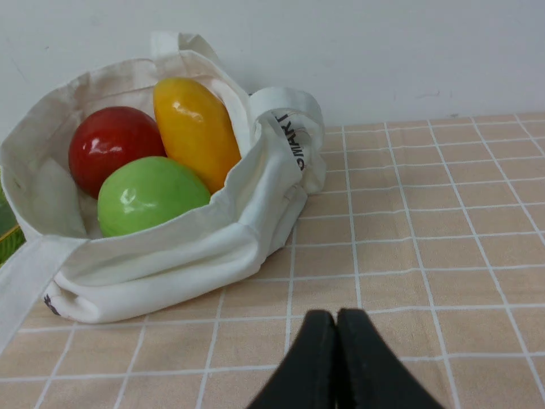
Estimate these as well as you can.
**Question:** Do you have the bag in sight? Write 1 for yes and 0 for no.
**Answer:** 1

